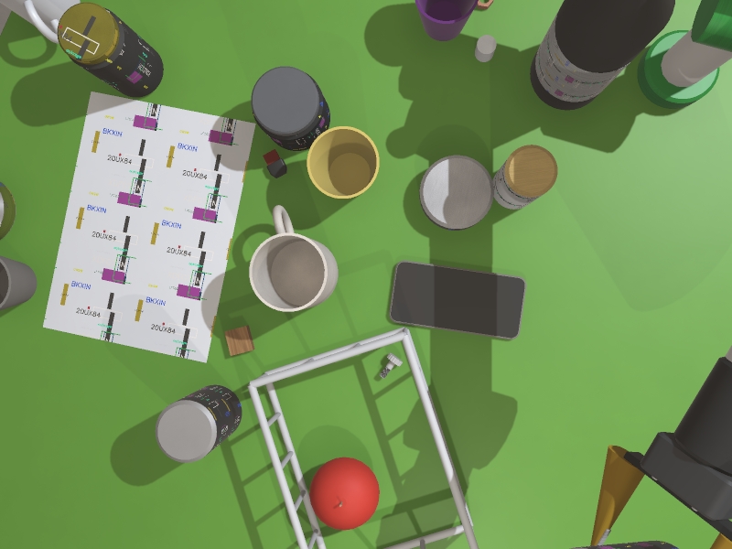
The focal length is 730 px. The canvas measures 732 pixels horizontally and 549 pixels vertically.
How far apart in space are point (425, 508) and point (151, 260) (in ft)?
1.46

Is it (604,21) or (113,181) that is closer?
(604,21)

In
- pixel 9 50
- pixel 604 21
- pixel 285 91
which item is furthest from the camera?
pixel 9 50

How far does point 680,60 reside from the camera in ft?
2.53

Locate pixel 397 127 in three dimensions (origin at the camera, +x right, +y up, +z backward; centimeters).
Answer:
(3.8, 17.6, -87.9)

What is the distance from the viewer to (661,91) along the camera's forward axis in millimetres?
825

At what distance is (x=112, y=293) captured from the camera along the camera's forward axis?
900mm

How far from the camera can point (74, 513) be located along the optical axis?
2.957ft

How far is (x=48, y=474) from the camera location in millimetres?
904

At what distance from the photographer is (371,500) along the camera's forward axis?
817 millimetres

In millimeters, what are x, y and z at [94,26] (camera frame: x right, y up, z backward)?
(-279, 255, -754)

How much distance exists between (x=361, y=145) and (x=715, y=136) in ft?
1.35

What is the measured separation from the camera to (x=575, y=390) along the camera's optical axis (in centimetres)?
86.2

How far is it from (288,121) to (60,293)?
36.6 cm

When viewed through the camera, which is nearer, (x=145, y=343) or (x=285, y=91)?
(x=285, y=91)

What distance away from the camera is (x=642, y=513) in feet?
2.81

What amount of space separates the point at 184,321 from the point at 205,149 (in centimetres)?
21.1

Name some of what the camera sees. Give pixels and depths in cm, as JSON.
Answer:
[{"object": "can", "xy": [524, 177], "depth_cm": 73.6}, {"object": "plug", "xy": [275, 164], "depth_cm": 87.6}, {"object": "mug", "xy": [42, 11], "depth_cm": 85.0}, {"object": "bolt", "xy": [391, 364], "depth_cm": 86.4}]
